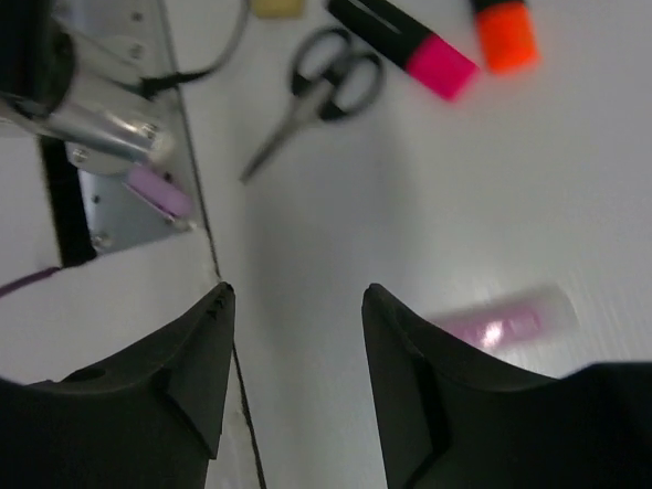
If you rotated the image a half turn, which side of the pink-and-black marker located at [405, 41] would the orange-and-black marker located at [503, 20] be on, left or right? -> left
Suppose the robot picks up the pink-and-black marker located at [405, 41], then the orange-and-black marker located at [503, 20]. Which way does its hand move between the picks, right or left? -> right
